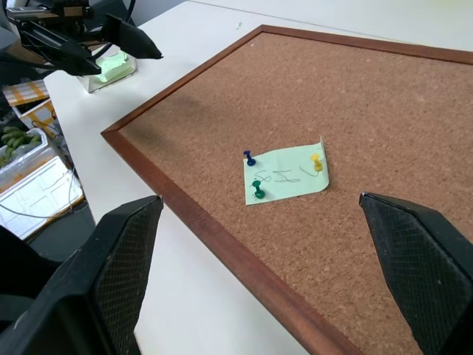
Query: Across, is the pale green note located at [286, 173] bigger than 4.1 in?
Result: No
